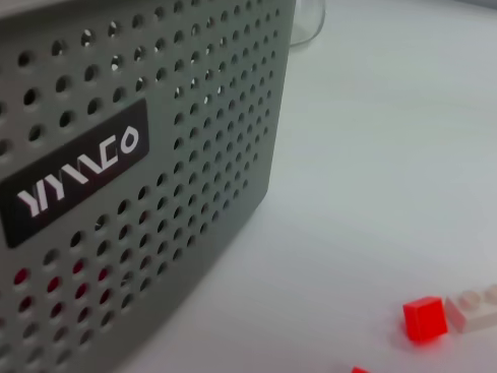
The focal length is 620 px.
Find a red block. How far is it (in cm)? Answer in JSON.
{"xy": [426, 324], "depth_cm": 27.4}
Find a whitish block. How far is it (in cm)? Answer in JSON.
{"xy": [485, 307], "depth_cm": 28.9}
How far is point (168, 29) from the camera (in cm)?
19.9
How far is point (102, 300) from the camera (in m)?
0.215
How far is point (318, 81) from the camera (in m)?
0.519
